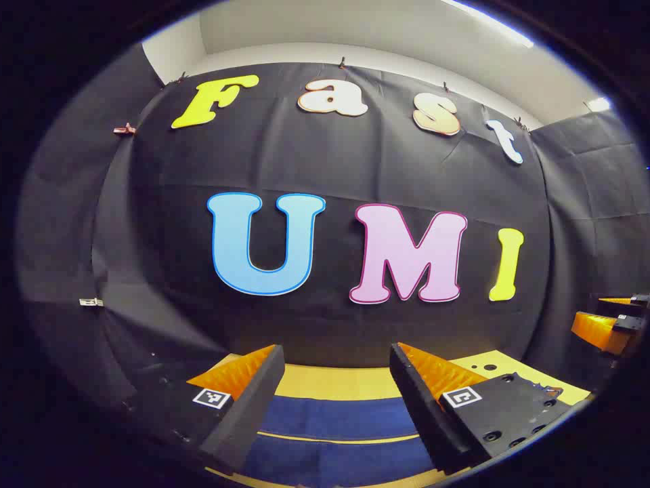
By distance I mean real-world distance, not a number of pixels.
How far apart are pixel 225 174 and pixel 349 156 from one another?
449 millimetres

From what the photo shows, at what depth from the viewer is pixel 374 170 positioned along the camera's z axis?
0.690 m

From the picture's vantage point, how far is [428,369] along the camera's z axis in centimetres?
8.6

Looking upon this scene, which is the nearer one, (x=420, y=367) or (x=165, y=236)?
(x=420, y=367)

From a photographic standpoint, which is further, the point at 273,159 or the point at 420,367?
the point at 273,159

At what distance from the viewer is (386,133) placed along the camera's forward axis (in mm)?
694

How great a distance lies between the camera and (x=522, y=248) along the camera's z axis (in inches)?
26.36

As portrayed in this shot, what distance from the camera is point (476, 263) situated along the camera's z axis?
676 mm

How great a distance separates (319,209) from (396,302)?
1.423ft

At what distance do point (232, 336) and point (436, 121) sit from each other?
1.265 m

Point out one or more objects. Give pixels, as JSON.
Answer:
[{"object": "denim", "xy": [338, 420]}]

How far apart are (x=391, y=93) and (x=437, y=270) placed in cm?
86.2

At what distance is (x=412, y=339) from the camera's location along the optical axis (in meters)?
0.675

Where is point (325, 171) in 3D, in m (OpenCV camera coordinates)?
(-0.001, -0.275, 0.692)

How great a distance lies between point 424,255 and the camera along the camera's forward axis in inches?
26.05

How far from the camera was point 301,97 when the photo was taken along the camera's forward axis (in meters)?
0.689

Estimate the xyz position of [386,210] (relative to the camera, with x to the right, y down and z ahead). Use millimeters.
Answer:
(198, -123, 669)
